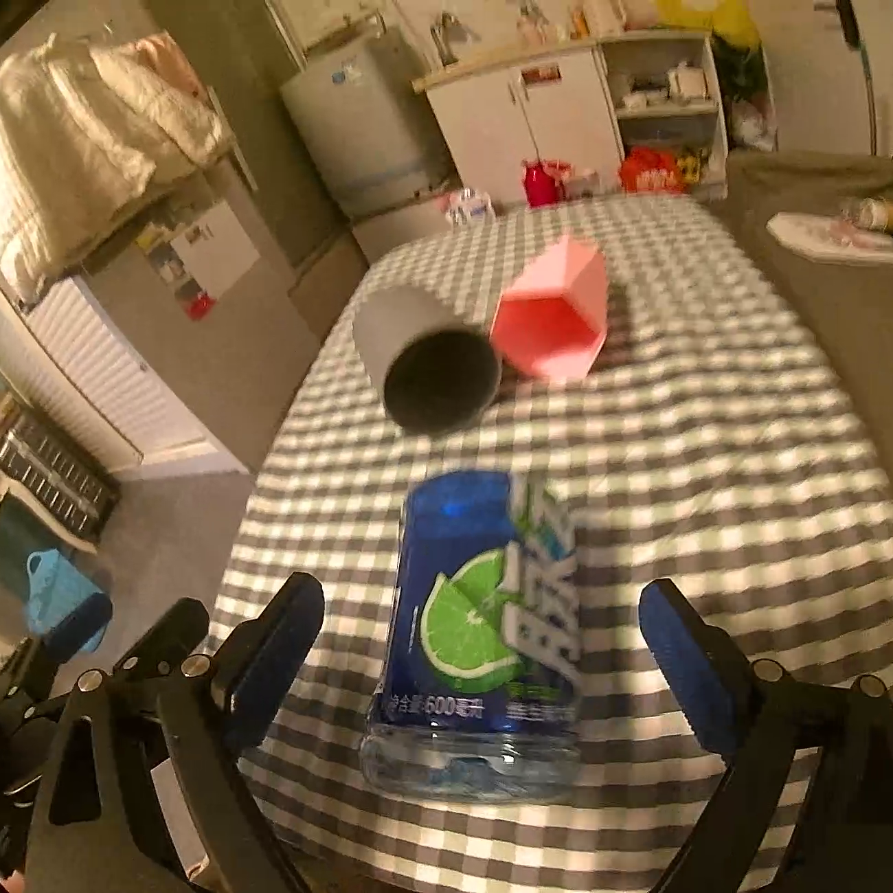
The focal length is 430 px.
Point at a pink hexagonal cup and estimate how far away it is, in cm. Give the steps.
Pixel: (550, 317)
Opposite edges: (507, 288), (606, 329)
Size in the image = √((606 - 507)² + (329 - 288)²) = 107 px
Actual size ≈ 6.0 cm
Distance = focal length × actual size / size in the image = 430 × 6.0 / 107 = 24.1 cm
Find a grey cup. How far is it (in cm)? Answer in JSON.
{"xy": [435, 370], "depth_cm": 27.3}
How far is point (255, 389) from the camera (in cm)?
123.0
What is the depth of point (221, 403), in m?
1.097
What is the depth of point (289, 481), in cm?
27.9
